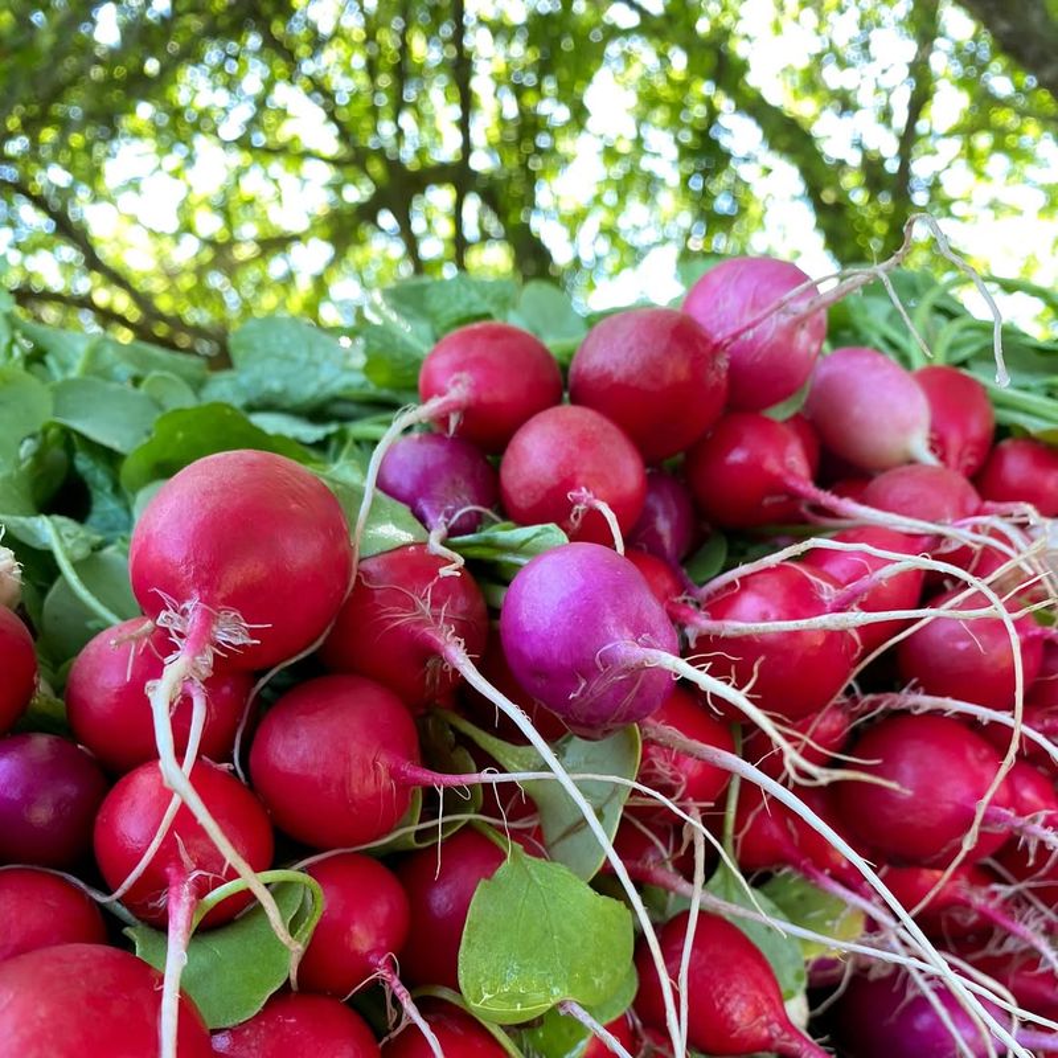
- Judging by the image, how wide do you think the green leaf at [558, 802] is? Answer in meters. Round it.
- approx. 0.03 m
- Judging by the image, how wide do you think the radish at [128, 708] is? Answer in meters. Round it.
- approx. 0.03 m
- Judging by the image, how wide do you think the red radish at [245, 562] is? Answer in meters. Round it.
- approx. 0.04 m
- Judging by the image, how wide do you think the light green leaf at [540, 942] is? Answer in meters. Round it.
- approx. 0.03 m
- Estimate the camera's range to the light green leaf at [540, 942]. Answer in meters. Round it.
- approx. 0.26 m
